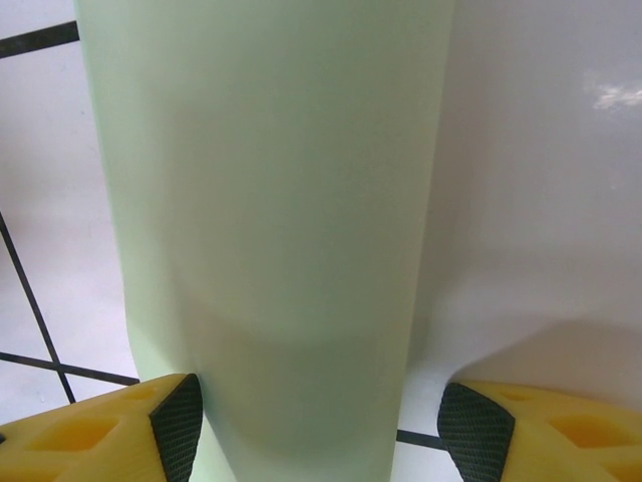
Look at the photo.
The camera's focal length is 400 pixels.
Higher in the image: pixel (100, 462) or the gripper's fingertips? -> the gripper's fingertips
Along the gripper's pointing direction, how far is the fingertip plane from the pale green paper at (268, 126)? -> 0.8 cm
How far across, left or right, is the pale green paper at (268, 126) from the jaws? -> left: 1.2 cm
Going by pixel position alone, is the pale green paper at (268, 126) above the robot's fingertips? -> yes
